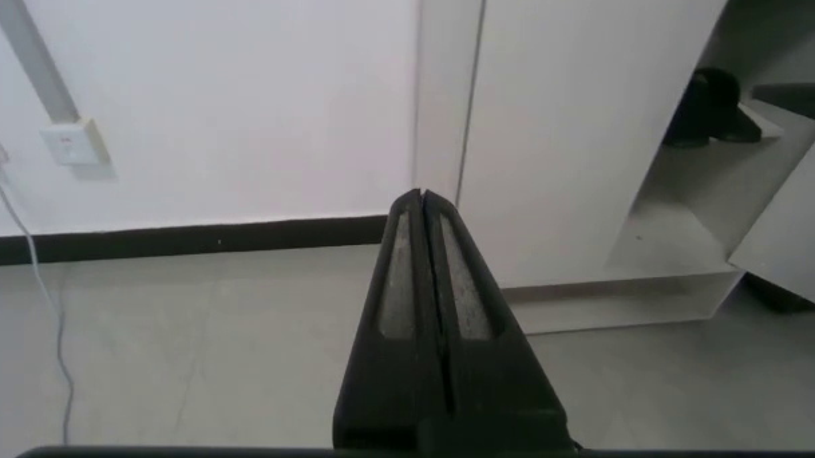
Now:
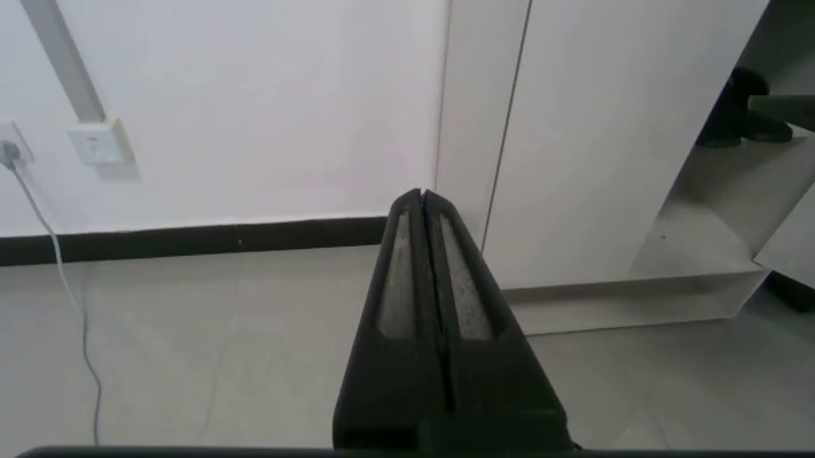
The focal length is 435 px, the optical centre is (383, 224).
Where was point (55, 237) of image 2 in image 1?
[30, 238]
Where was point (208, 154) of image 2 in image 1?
[183, 155]
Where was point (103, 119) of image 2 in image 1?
[76, 120]
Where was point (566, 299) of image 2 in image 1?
[544, 300]
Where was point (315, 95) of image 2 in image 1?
[290, 96]
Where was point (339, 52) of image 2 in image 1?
[313, 53]
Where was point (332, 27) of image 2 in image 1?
[305, 28]
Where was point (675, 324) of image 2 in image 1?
[653, 325]
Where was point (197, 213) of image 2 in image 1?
[174, 214]
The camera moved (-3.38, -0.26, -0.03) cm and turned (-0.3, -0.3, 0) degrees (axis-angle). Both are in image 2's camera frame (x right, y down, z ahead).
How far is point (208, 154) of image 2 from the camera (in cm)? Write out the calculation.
Same point in image 1: (183, 155)
Lens distortion: small
With the camera's turn undone = (183, 155) rotated by (0.3, 0.3, 0) degrees = (186, 153)
Parallax in x = 186 - 208 = -22 px
Pixels from centre = 186 - 383 = -197 px
Depth = (focal length * move right - pixels from centre * move ahead) / parallax = (435 * (-3.38) - (-197) * (-0.03)) / (-22) = (-1470.3 - 5.91) / (-22) = -1476.21 / (-22) = 67.1 cm
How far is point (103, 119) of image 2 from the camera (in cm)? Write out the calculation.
Same point in image 1: (76, 120)
Lens distortion: small
With the camera's turn undone = (76, 120) rotated by (0.3, 0.3, 0) degrees = (79, 118)
Parallax in x = 79 - 103 = -24 px
Pixels from centre = 79 - 383 = -304 px
Depth = (focal length * move right - pixels from centre * move ahead) / parallax = (435 * (-3.38) - (-304) * (-0.03)) / (-24) = (-1470.3 - 9.12) / (-24) = -1479.42 / (-24) = 61.6 cm
